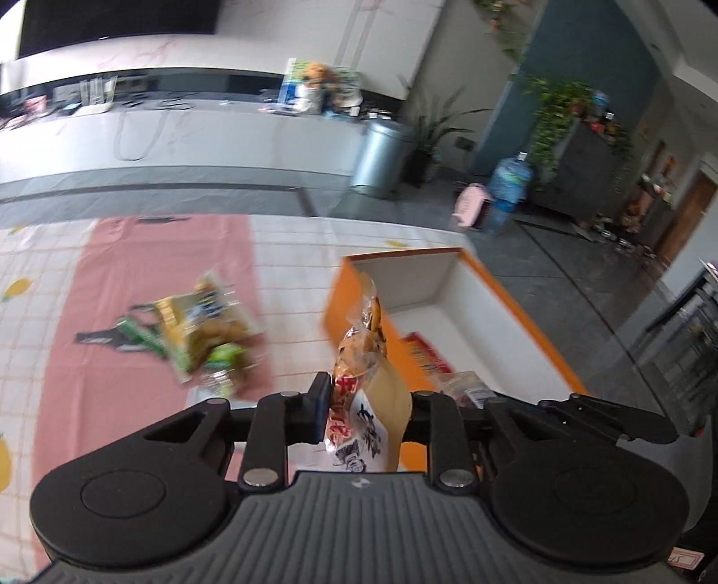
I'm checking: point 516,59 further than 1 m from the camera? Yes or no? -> yes
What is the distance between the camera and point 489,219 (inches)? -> 83.8
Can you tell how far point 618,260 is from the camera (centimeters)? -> 288.1
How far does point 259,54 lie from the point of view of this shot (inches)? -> 53.9
